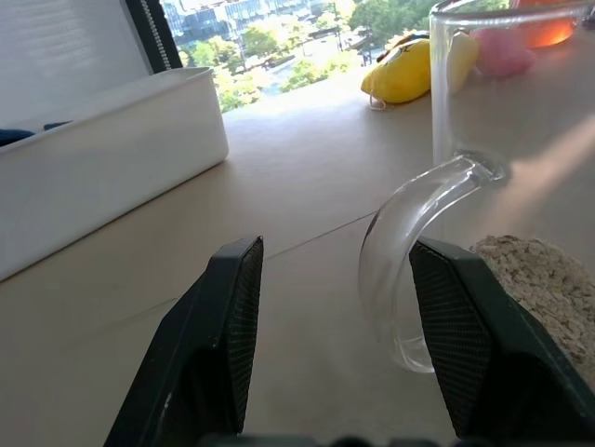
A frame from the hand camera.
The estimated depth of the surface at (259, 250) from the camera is 10.8 cm.
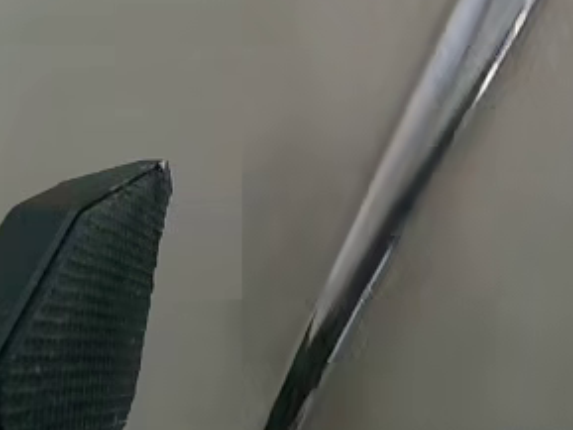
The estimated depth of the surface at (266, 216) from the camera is 11.2 cm.
